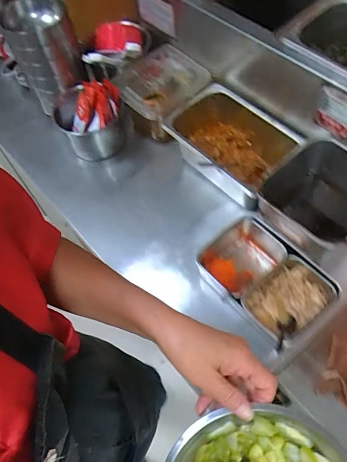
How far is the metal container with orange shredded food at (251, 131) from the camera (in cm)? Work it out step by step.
Opposite edges: (182, 108), (271, 171)
Actual size ≈ 22.1 cm
Size in the image = √((271 − 182)² + (171 − 108)²) = 109 px
Focal length ≈ 380 px
Distance = focal length × actual size ÷ size in the image = 380 × 22.1 ÷ 109 = 77.0 cm
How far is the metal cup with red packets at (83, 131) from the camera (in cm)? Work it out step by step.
Opposite edges: (93, 81), (92, 162)
Actual size ≈ 18.3 cm
Size in the image = √((93 − 92)² + (162 − 81)²) = 81 px
Distance = focal length × actual size ÷ size in the image = 380 × 18.3 ÷ 81 = 85.9 cm
